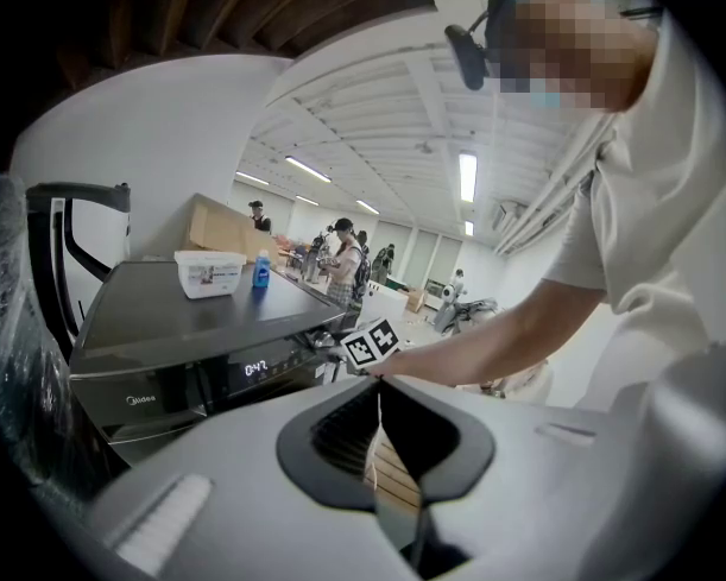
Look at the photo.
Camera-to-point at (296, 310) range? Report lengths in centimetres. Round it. 45 centimetres
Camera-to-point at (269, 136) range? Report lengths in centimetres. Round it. 252 centimetres
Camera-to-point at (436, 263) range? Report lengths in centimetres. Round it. 446 centimetres
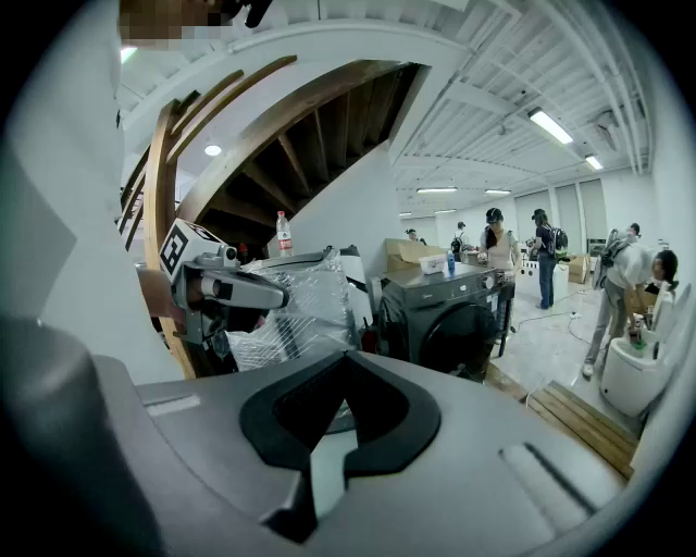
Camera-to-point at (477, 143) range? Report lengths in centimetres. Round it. 192 centimetres
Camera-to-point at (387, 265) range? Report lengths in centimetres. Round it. 212 centimetres
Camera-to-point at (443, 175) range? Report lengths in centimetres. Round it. 344 centimetres
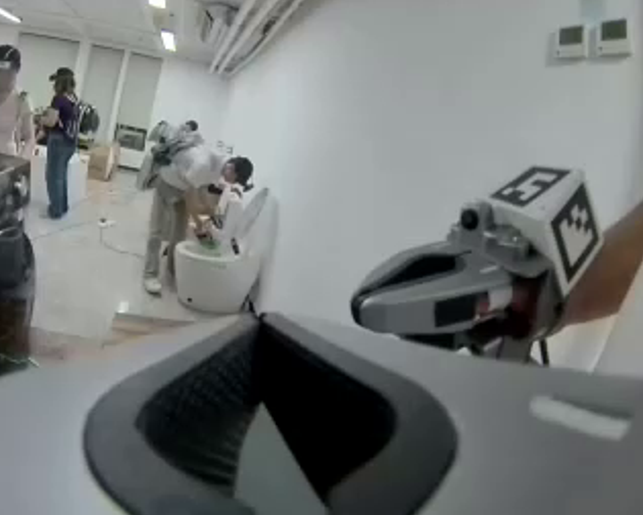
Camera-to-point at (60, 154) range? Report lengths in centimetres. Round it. 223 centimetres
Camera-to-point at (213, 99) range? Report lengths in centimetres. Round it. 404 centimetres
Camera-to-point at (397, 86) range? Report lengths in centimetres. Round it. 123 centimetres
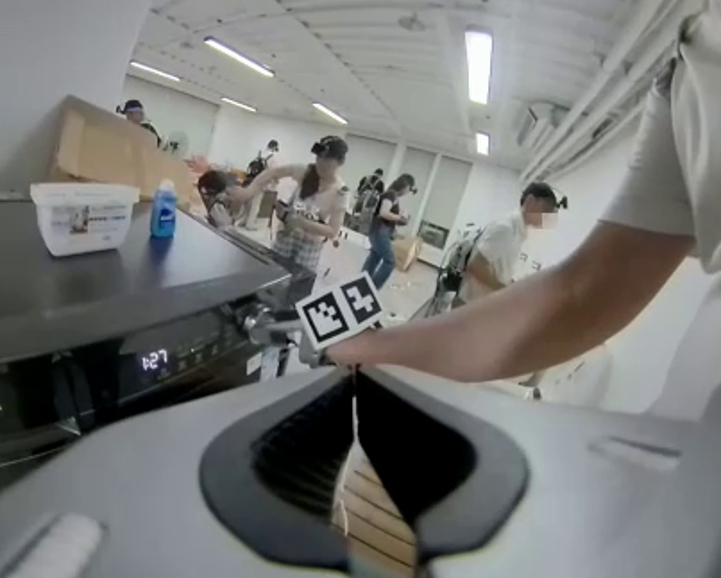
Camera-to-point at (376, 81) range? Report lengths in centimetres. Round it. 313 centimetres
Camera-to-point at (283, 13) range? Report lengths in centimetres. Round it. 180 centimetres
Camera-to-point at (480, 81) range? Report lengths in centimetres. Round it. 181 centimetres
